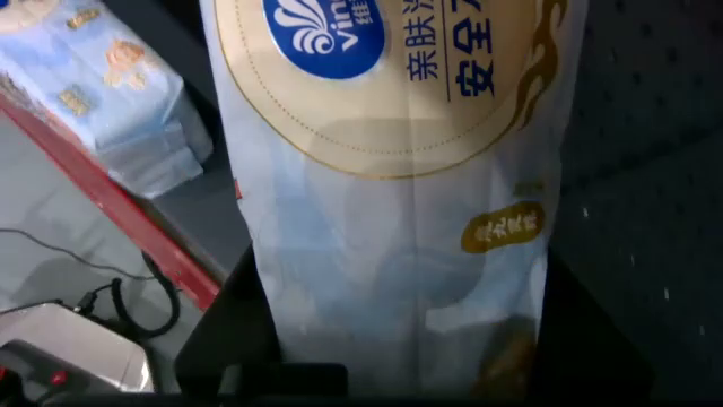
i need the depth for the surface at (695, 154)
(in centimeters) 31.1
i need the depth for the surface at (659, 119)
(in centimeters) 31.0
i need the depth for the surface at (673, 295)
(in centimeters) 39.2
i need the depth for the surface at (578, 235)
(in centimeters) 41.7
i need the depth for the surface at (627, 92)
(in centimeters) 31.1
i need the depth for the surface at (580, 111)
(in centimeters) 34.1
